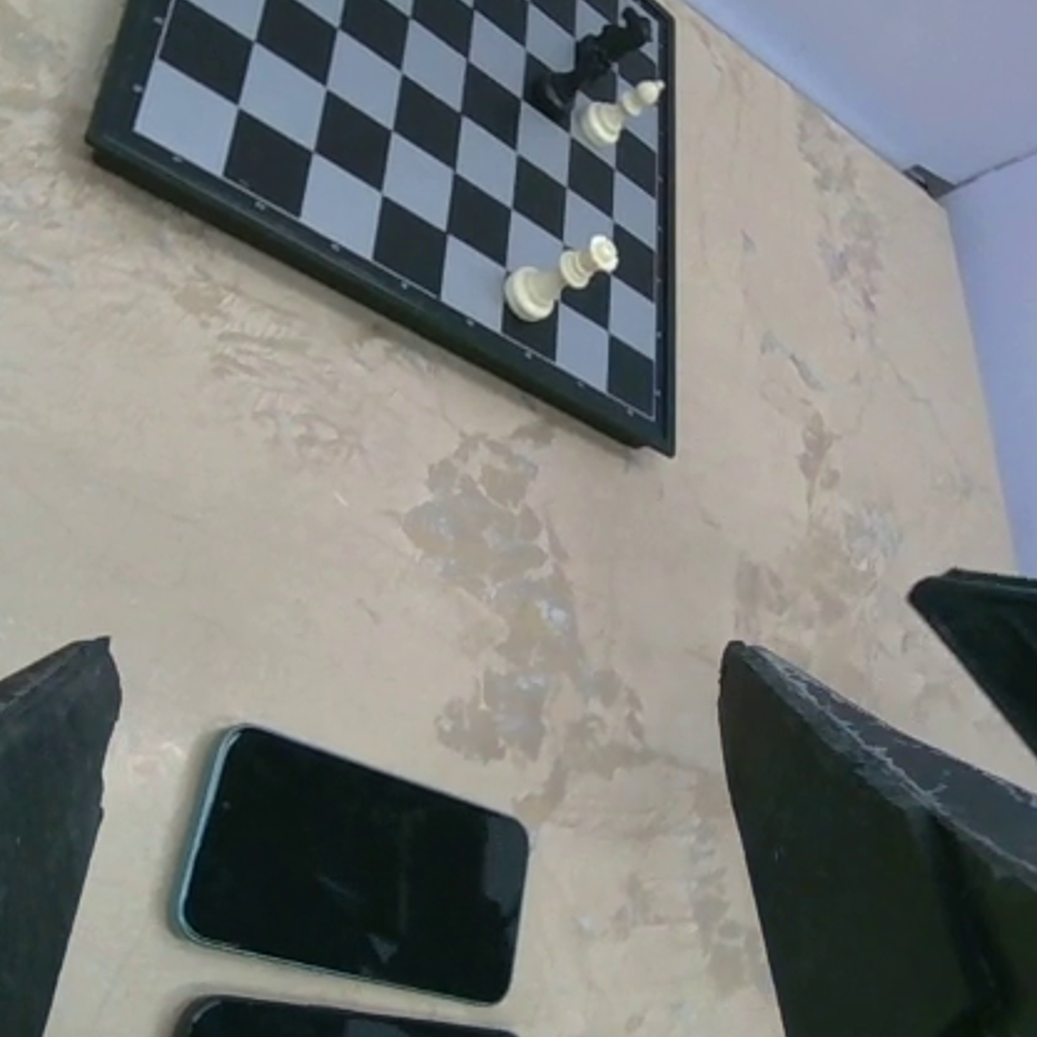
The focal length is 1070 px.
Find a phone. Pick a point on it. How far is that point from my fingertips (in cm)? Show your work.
Where the fingertips would meet: pixel (417, 664), depth ≈ 14.8 cm
Phone: pixel (352, 878), depth ≈ 37.4 cm
Ahead = object depth - fingertip depth = 37.4 - 14.8 = 22.6 cm
Right of the fingertips ≈ -3.5 cm
Down from the fingertips ≈ 11.3 cm
Distance = √(ahead² + right² + down²) = √(22.6² + (-3.5)² + 11.3²) = 25.5 cm
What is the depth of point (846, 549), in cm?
68.5
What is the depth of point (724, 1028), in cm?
48.9
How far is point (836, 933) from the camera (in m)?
0.102
